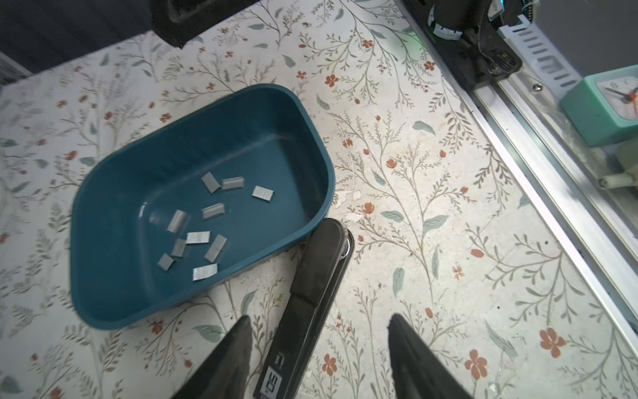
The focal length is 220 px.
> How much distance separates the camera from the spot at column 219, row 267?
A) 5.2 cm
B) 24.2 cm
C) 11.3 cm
B)
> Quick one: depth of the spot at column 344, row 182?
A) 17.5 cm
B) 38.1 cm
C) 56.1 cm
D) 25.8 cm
D)
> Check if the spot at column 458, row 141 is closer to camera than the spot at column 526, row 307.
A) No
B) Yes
A)
